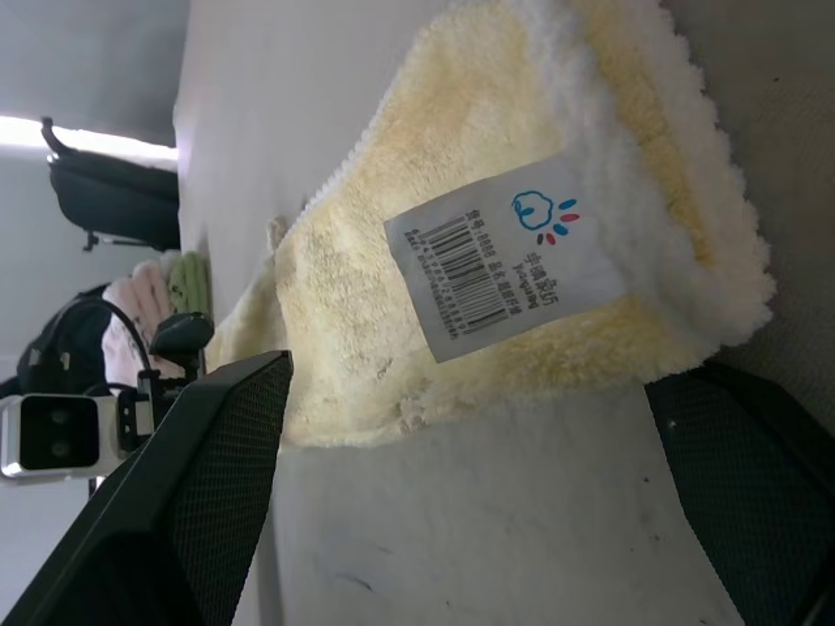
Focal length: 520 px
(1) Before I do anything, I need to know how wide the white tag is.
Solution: Roughly 3.4 centimetres.
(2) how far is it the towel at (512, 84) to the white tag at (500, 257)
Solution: Roughly 3.9 centimetres.
